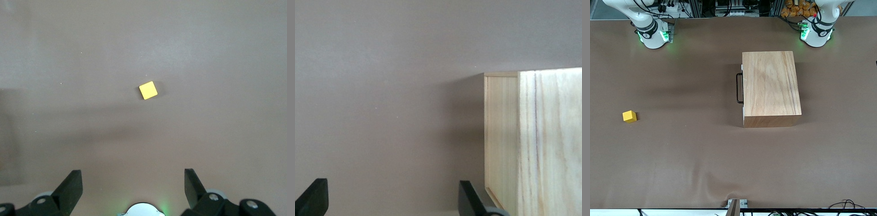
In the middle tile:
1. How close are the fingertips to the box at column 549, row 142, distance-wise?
That's about 38.9 cm.
